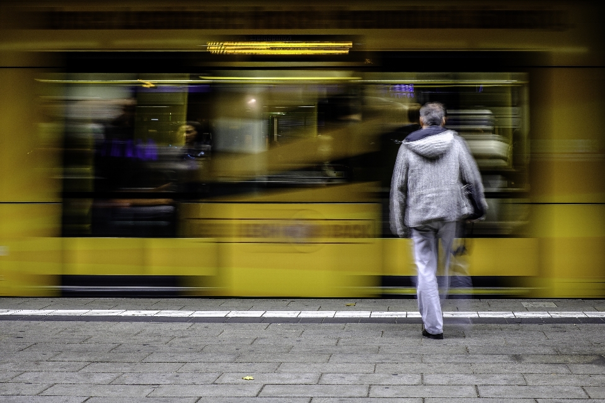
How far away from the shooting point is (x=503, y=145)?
7.30 meters

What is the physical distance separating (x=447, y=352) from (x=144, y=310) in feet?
9.52

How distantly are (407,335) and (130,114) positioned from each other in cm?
336

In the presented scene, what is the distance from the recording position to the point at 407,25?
24.3ft

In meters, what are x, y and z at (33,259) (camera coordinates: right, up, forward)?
(-2.54, -0.55, 7.56)

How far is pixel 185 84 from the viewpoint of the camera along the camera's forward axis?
745cm

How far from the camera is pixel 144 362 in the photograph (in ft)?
17.1

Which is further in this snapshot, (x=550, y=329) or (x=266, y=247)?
(x=266, y=247)

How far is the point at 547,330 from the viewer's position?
6.05m

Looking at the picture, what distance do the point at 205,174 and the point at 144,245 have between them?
886 millimetres

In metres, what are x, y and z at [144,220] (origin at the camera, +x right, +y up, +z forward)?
(-1.47, -0.18, 7.46)

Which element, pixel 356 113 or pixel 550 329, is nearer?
pixel 550 329

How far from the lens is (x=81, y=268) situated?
754cm

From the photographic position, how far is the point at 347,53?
738 centimetres

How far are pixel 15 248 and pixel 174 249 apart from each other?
5.00 feet

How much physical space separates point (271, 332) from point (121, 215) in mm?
2169

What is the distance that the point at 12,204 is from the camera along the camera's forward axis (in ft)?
24.9

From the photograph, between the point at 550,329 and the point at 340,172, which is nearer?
the point at 550,329

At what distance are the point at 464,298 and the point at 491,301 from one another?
30.4 inches

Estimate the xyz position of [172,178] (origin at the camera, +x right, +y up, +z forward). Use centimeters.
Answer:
(-120, 21, 743)

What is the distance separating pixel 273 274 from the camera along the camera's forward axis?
7.42 metres
